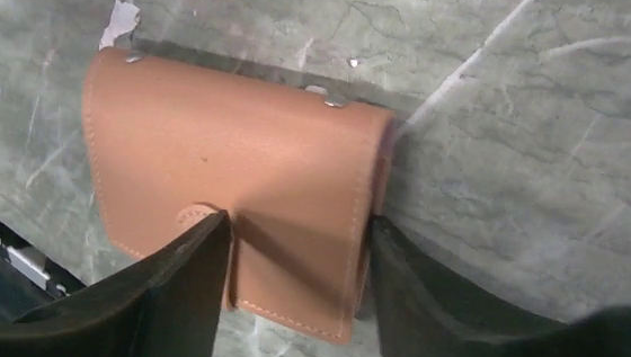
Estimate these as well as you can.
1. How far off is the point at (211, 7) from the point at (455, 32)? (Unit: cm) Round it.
About 8cm apart.
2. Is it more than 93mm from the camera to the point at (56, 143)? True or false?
true
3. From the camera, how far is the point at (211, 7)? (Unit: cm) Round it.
16cm from the camera.
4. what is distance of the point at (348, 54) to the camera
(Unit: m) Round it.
About 0.14m from the camera.
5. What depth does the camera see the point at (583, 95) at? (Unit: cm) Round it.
Maybe 12cm.
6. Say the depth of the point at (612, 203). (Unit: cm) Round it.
It's 12cm away.
